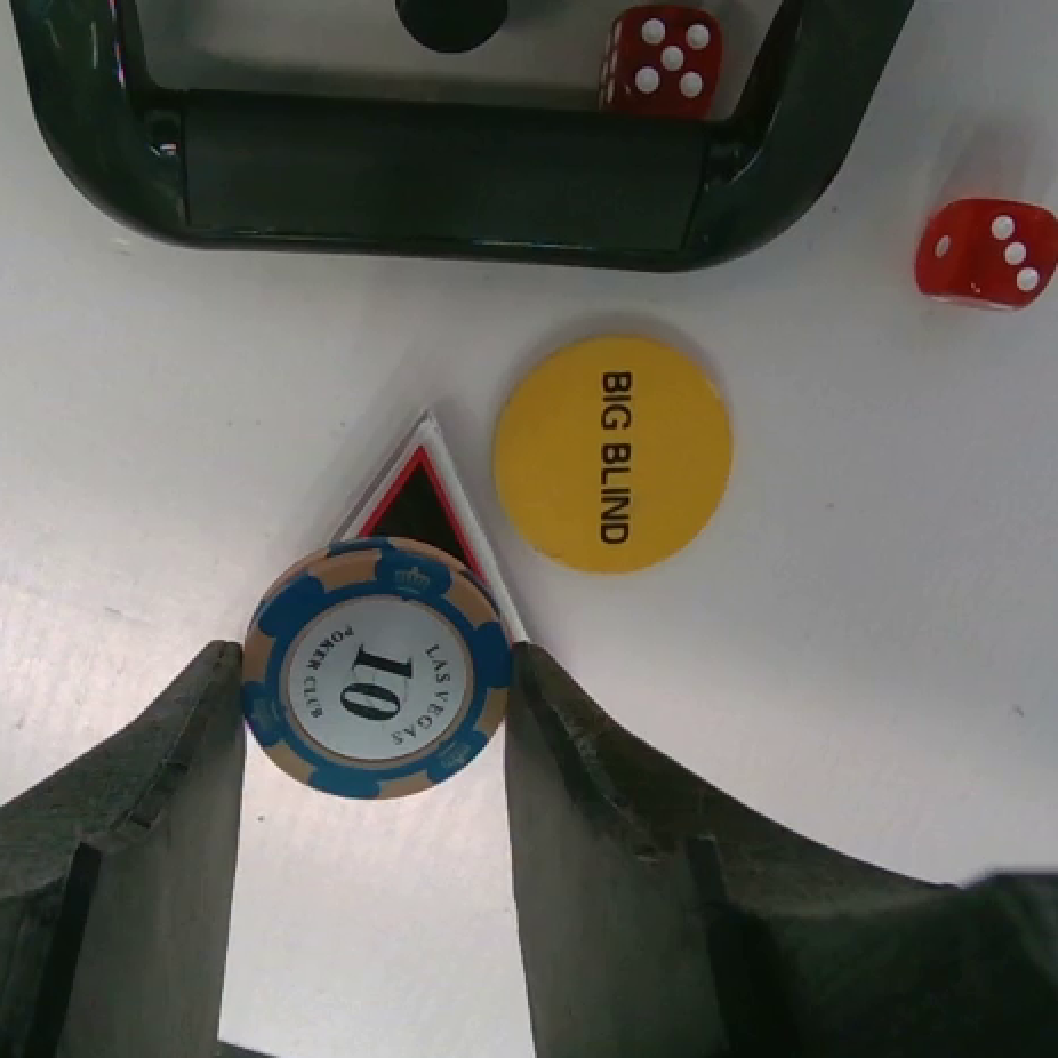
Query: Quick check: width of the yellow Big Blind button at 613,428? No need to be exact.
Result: Close to 47 millimeters.
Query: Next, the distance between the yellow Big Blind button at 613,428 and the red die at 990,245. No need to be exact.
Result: I'd say 74 millimeters.
